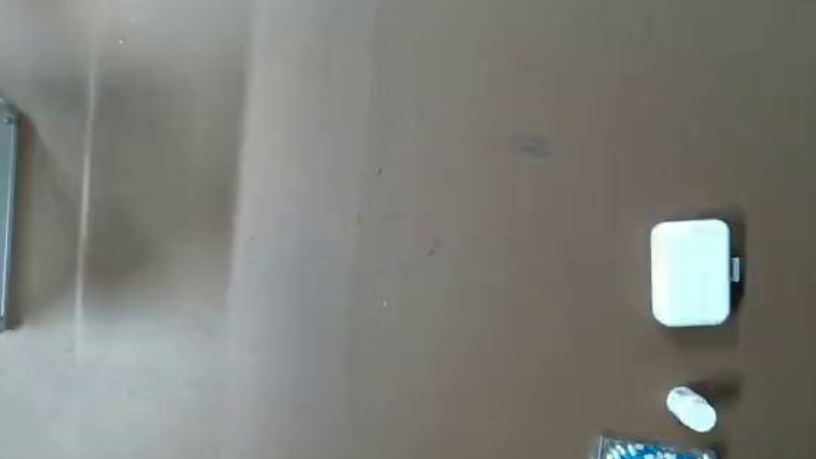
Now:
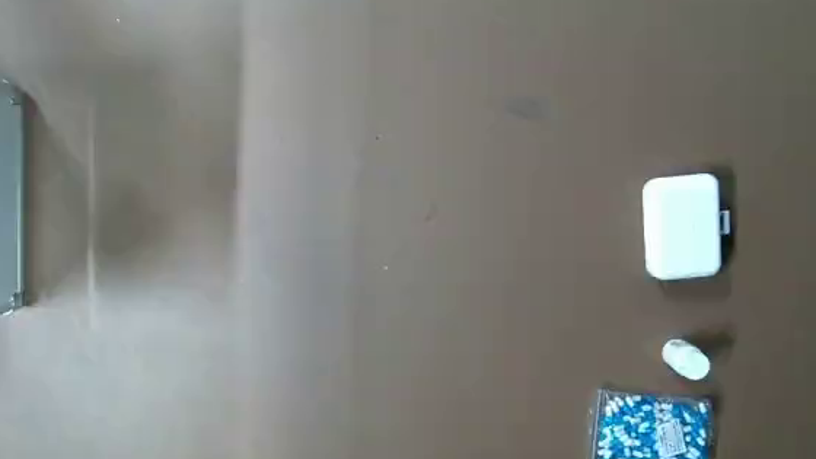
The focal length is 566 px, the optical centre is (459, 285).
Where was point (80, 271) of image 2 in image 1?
[67, 295]
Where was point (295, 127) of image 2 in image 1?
[296, 156]
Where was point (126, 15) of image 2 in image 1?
[129, 36]
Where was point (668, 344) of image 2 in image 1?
[673, 392]
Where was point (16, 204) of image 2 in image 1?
[5, 224]
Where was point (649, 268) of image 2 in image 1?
[655, 313]
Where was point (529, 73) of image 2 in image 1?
[539, 110]
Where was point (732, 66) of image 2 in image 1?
[745, 111]
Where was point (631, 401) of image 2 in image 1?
[633, 449]
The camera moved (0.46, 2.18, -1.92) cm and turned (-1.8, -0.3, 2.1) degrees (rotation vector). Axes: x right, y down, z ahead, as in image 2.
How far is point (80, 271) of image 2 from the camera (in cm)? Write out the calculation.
In image 1: (67, 295)
Lens distortion: small
Without the rotation = (67, 295) rotated by (1.8, 0.3, -2.1) degrees = (72, 291)
Shift in y = 291 - 271 = 20 px
Pixels from centre = 291 - 285 = 6 px
Depth = (focal length × move down - pixels from centre × move ahead) / shift = (566 × 2.18 - 6 × (-1.92)) / 20 = (1233.88 - (-11.52)) / 20 = 1245.4 / 20 = 62.3 cm
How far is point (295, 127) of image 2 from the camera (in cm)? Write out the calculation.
In image 1: (296, 156)
Lens distortion: small
Without the rotation = (296, 156) rotated by (1.8, 0.3, -2.1) degrees = (293, 143)
Shift in y = 143 - 127 = 16 px
Pixels from centre = 143 - 285 = -142 px
Depth = (focal length × move down - pixels from centre × move ahead) / shift = (566 × 2.18 - (-142) × (-1.92)) / 16 = (1233.88 - 272.64) / 16 = 961.24 / 16 = 60.1 cm
